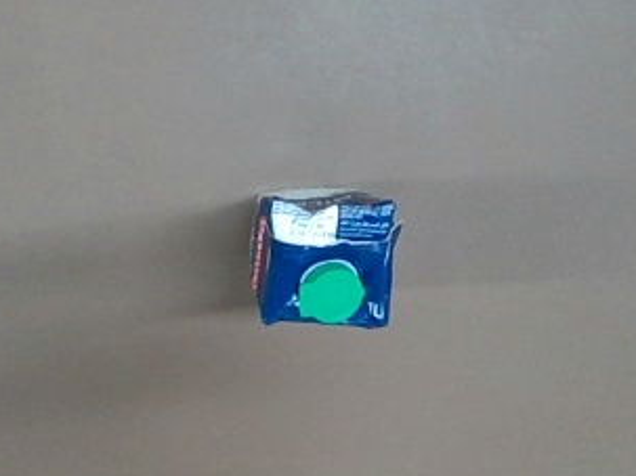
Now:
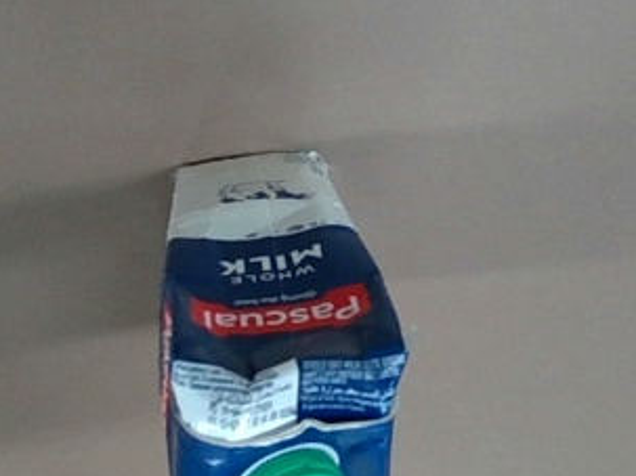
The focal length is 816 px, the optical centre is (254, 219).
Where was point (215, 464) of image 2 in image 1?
[292, 258]
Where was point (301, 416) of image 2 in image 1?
[338, 237]
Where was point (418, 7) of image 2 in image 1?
[416, 97]
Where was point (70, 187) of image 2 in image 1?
[187, 203]
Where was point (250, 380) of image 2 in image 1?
[313, 212]
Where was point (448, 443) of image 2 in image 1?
[443, 423]
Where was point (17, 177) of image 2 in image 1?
[154, 194]
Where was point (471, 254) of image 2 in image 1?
[455, 269]
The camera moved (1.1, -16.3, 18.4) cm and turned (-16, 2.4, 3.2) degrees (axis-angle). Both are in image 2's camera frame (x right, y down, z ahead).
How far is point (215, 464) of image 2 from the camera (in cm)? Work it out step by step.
Match in image 1: (292, 258)
Lens distortion: small
Without the rotation = (292, 258) rotated by (16, -2.4, -3.2) degrees = (254, 26)
Parallax in y = 26 - 464 = -438 px
Pixels from centre = 26 - 219 = -193 px
Depth = (focal length * move down - pixels from centre * move ahead) / parallax = (816 * (-16.3) - (-193) * 18.4) / (-438) = (-13300.8 - (-3551.2)) / (-438) = -9749.6 / (-438) = 22.3 cm
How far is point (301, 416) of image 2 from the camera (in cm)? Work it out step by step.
Match in image 1: (338, 237)
Lens distortion: small
Without the rotation = (338, 237) rotated by (16, -2.4, -3.2) degrees = (300, 1)
Parallax in y = 1 - 416 = -415 px
Pixels from centre = 1 - 219 = -218 px
Depth = (focal length * move down - pixels from centre * move ahead) / parallax = (816 * (-16.3) - (-218) * 18.4) / (-415) = (-13300.8 - (-4011.2)) / (-415) = -9289.6 / (-415) = 22.4 cm
